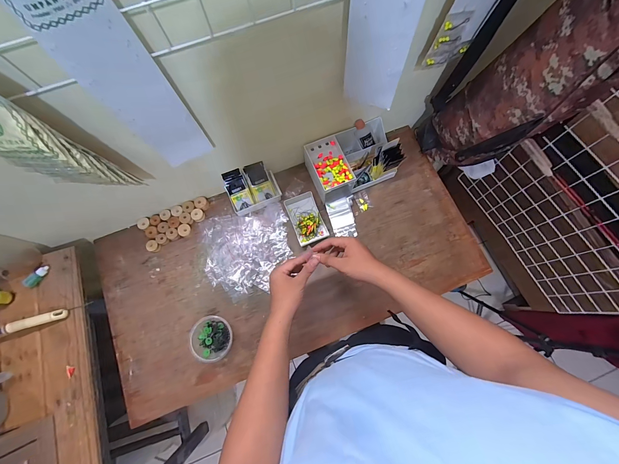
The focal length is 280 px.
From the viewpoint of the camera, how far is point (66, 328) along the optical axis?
0.640 meters

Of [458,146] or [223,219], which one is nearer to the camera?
[458,146]

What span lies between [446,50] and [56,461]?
1.132 metres

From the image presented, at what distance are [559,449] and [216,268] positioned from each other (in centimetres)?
70.0

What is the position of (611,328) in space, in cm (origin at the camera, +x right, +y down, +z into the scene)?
(130.6, 41.7, 119.2)

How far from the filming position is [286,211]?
0.762m

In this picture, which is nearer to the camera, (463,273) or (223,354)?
(223,354)

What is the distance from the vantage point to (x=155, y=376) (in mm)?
698

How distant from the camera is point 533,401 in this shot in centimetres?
22.3

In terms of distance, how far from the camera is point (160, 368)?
0.696 m

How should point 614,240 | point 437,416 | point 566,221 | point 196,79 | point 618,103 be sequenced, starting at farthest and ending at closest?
point 566,221
point 614,240
point 618,103
point 196,79
point 437,416

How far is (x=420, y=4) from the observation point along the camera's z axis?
1.187ft

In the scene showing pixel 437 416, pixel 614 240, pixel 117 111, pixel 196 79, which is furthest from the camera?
pixel 614 240

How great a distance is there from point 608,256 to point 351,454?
2.975 feet

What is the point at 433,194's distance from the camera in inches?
31.54

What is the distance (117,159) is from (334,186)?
0.474m

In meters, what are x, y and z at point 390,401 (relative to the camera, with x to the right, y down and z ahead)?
(0.084, 0.175, 0.284)

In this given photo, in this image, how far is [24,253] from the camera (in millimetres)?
682

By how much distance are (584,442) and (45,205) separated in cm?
102.2

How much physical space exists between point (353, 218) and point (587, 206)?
59.7cm

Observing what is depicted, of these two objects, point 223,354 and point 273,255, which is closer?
point 223,354

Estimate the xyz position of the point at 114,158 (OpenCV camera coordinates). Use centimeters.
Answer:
(-37.1, -14.1, 52.5)

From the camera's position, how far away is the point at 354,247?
542 mm
